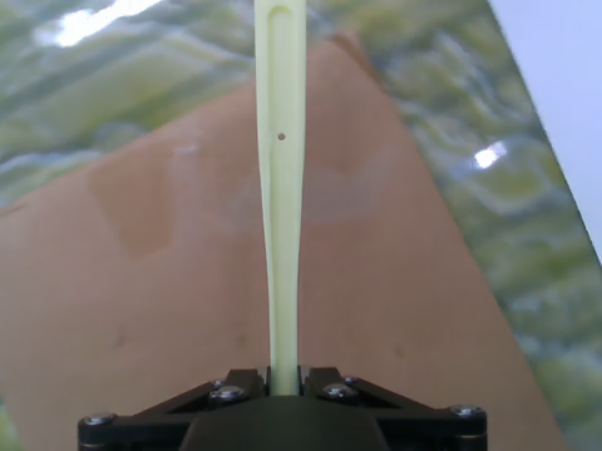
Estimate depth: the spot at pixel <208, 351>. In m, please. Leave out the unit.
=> 0.336
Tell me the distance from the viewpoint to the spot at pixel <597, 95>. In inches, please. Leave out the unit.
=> 13.6
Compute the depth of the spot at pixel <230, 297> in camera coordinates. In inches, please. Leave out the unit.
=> 13.2
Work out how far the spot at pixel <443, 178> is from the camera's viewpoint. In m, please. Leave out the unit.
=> 0.344
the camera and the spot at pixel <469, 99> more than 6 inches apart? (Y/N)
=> Y
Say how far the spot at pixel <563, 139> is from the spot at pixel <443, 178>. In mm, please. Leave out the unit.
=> 76
